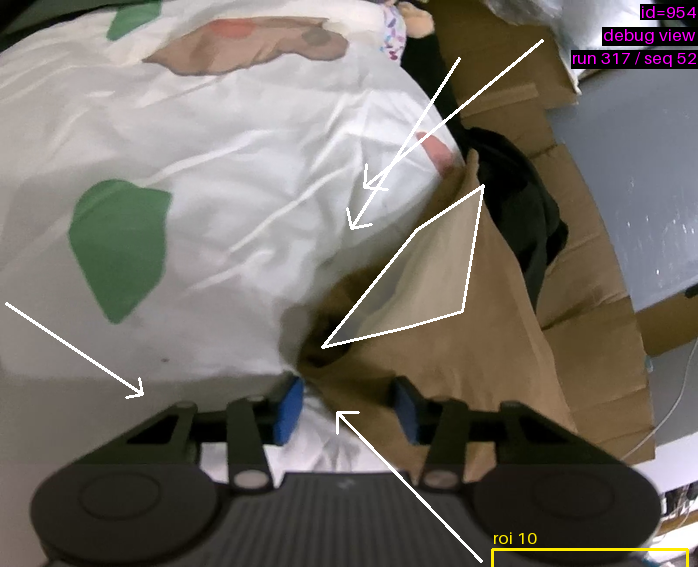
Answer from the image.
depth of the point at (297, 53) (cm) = 18.6
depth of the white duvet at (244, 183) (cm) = 17.1
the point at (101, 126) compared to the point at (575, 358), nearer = point at (101, 126)
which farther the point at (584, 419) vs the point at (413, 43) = point at (584, 419)
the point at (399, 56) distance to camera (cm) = 36.2
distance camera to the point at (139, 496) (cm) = 4.5
